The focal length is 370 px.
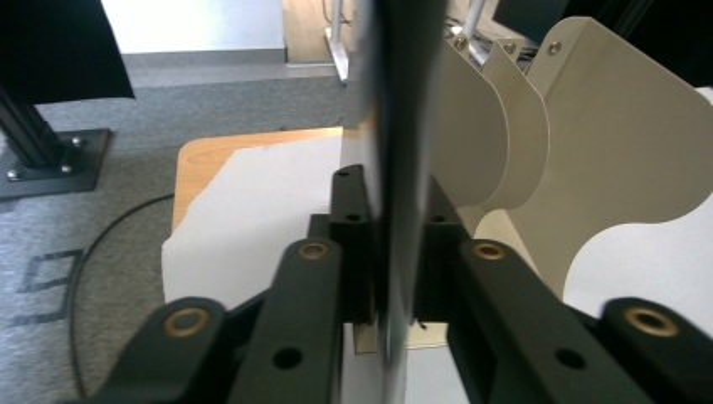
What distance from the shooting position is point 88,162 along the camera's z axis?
119.3 centimetres

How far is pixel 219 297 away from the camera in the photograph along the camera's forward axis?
0.881 feet

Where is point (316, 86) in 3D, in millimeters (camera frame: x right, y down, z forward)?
(-178, -517, 1633)

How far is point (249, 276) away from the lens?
0.282m

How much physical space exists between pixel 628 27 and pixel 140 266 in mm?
1839

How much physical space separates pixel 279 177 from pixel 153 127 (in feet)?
4.098

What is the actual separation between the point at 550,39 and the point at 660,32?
1483 mm

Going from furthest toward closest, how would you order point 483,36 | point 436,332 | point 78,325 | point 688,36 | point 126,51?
point 483,36 → point 126,51 → point 688,36 → point 78,325 → point 436,332

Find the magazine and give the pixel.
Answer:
(402, 152)

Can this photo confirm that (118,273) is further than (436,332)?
Yes

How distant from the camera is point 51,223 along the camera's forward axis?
1052 millimetres

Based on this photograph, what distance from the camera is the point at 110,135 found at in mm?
1309

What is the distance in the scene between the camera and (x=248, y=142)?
40.6 centimetres

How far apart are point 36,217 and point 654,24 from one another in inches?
83.59

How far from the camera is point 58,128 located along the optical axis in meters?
1.310

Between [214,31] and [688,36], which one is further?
[214,31]

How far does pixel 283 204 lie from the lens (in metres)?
0.333

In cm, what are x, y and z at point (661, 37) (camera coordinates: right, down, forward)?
(108.5, -58.5, 129.0)
